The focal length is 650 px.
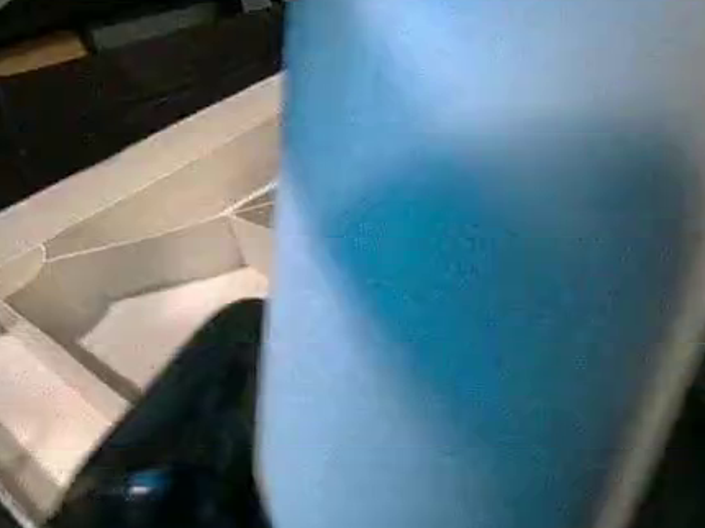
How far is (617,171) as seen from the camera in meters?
0.050

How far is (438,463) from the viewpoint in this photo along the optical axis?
59 millimetres

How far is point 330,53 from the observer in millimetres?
55

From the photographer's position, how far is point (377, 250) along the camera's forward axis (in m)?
0.056

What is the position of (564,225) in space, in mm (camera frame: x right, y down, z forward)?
(17, -3, 51)

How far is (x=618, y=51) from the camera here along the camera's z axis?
0.047 m

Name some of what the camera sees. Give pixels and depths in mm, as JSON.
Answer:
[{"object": "tube", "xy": [509, 274], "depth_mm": 53}]

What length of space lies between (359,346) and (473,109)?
2.3 centimetres

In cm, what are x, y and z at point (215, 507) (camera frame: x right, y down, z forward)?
(-1.5, 2.6, 6.8)

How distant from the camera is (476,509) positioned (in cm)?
6.0

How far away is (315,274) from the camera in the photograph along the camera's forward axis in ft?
0.199

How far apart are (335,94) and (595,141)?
0.86 inches

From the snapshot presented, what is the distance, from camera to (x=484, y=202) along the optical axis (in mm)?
52

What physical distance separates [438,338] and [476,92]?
0.068 ft
